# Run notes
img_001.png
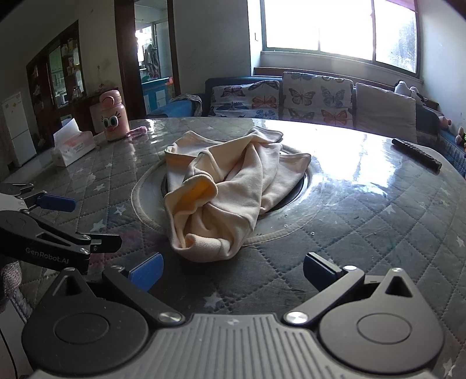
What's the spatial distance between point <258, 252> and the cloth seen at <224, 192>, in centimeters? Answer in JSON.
{"estimate_cm": 7.8}
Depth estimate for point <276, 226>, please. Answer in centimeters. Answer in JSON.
{"estimate_cm": 24.9}
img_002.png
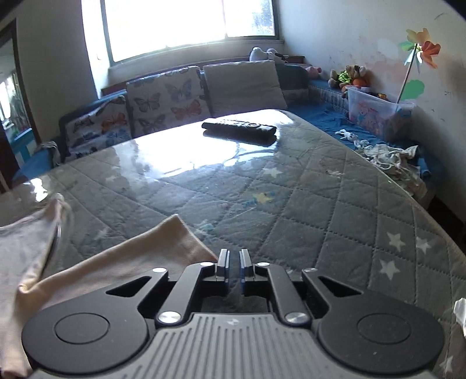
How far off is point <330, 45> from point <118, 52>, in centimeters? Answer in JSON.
{"estimate_cm": 228.4}
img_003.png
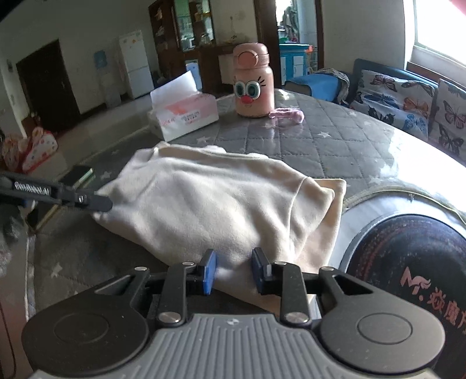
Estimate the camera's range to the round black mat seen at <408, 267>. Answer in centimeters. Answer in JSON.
{"estimate_cm": 15.0}
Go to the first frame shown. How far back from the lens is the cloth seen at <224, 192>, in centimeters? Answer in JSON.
{"estimate_cm": 24.8}
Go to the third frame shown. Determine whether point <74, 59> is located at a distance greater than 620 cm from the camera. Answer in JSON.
{"estimate": false}
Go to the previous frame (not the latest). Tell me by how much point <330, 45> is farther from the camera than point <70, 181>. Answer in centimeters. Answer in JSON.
{"estimate_cm": 105.9}
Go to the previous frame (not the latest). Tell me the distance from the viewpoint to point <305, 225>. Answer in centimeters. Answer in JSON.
{"estimate_cm": 20.3}
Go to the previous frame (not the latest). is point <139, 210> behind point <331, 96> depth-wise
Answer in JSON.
{"estimate": false}
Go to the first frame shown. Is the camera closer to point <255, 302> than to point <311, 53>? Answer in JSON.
{"estimate": true}
